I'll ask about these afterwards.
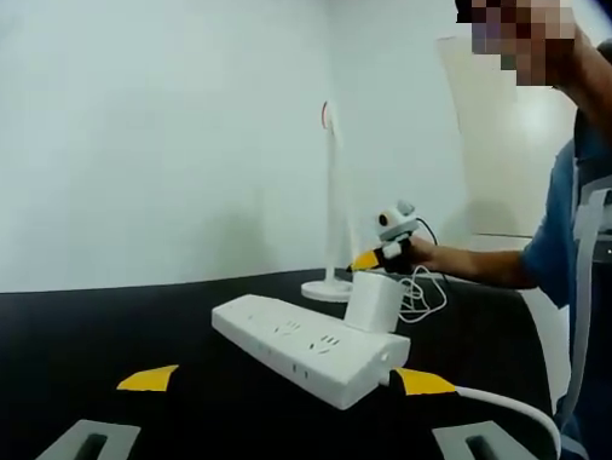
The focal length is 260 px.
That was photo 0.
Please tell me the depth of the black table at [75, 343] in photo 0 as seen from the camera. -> 179 millimeters.
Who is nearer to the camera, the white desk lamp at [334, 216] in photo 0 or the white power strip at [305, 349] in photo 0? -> The white power strip.
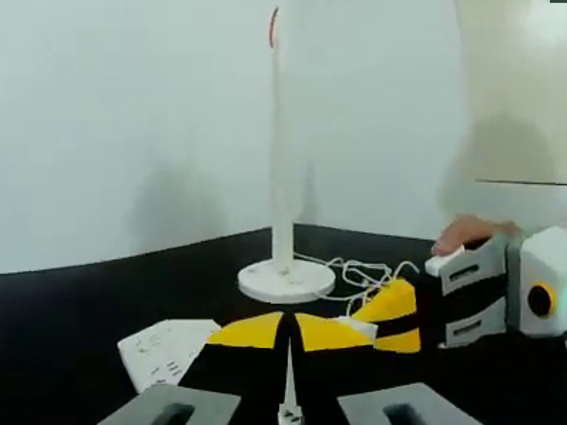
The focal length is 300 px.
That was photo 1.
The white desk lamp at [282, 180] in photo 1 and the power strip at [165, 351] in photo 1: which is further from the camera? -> The white desk lamp.
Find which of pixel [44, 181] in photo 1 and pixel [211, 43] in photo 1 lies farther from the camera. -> Pixel [211, 43] in photo 1.
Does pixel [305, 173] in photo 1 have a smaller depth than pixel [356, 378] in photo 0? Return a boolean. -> False
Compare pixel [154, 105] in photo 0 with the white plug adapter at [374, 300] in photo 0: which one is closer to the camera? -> The white plug adapter at [374, 300] in photo 0.
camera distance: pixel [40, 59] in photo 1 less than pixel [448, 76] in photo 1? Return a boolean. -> True
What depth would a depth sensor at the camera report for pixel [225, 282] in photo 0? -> 631 millimeters.
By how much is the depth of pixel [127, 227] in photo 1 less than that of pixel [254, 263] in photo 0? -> 210 millimeters.
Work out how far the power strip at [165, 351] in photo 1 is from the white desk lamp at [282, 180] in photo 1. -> 305 millimeters.
